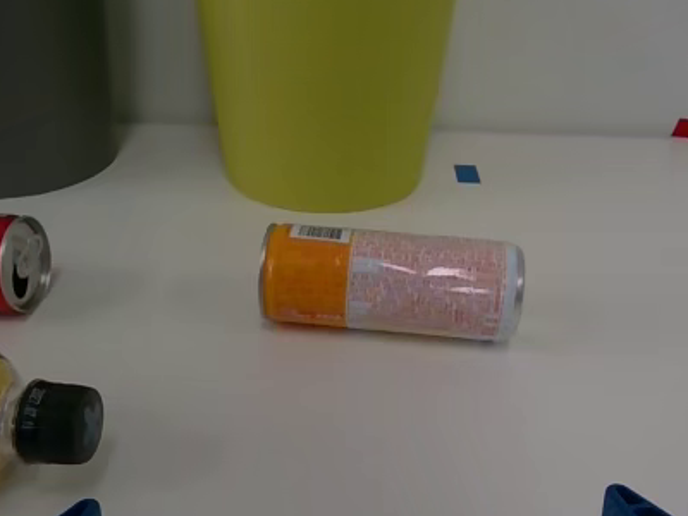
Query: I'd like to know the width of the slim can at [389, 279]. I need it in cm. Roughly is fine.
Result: 5 cm
